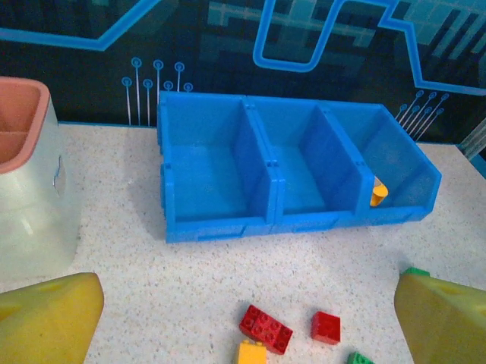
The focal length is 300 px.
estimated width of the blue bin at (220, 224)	5.8 in
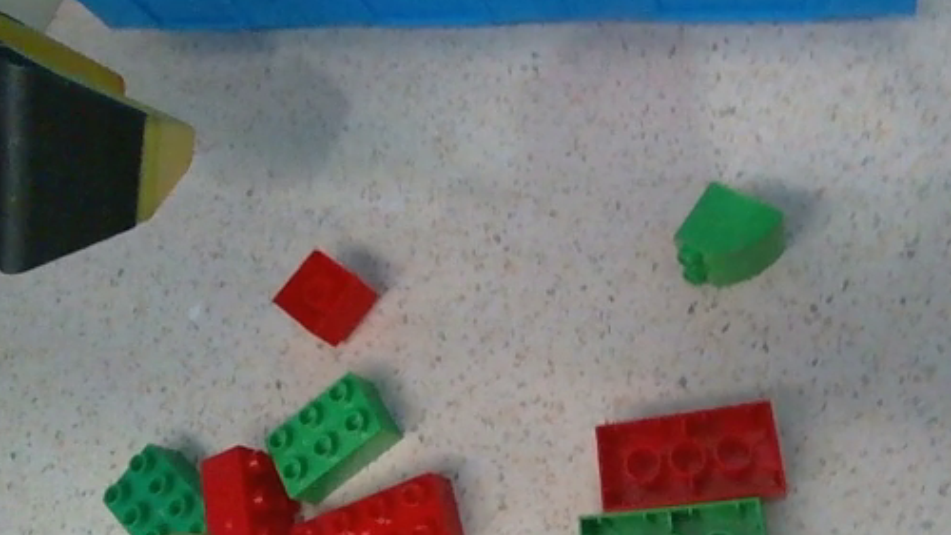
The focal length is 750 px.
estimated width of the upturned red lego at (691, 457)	1.2 in
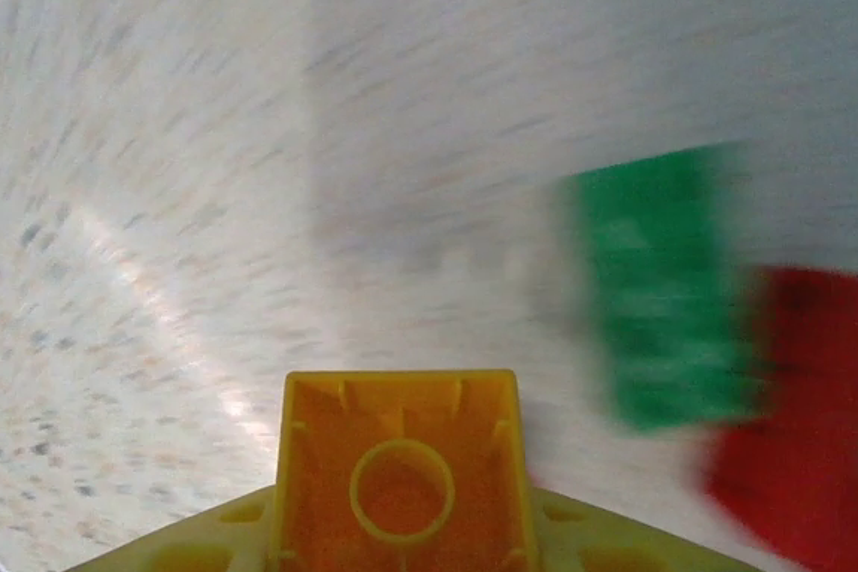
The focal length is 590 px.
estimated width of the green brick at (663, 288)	1.3 in
